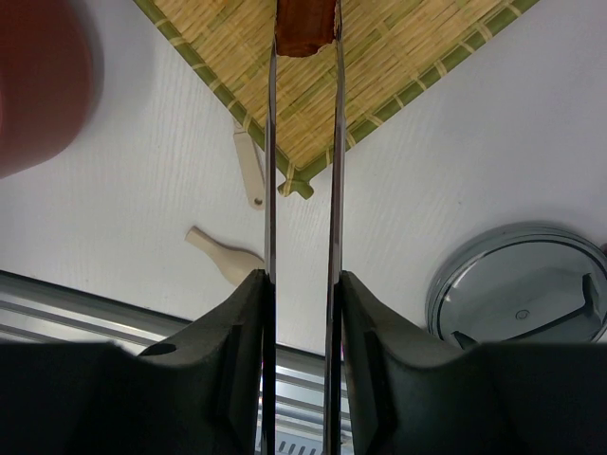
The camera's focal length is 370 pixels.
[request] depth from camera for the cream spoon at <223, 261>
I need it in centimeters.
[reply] 30 centimeters.
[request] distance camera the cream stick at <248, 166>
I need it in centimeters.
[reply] 27 centimeters.
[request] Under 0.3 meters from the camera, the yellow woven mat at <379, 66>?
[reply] Yes.
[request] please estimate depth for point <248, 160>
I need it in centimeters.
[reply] 27 centimeters.
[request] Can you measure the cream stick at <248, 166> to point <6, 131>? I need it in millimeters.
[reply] 137 millimeters.
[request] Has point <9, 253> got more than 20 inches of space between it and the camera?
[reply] No.
